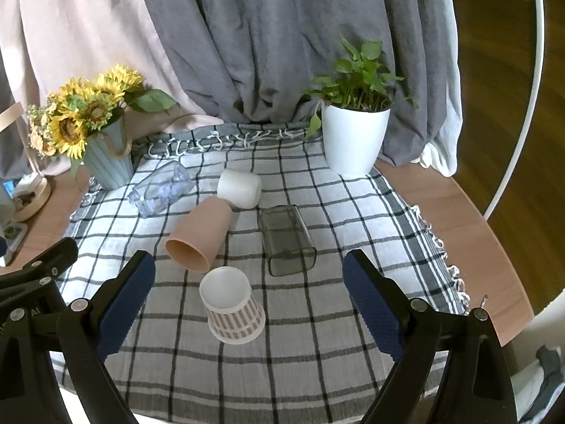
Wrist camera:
> Determine the physical width of the white cup at (240, 187). Round it.
8 cm
> Which would the camera see as farther away: the pink cup at (199, 235) or the white potted plant at (355, 132)?
the white potted plant
> Judging from the image, how far is the white potted plant at (355, 132) from the pink cup at (199, 235)? Round it.
32 cm
> How far is the checked cloth at (326, 351) away from the white cup at (240, 187)? Round it.
29 cm
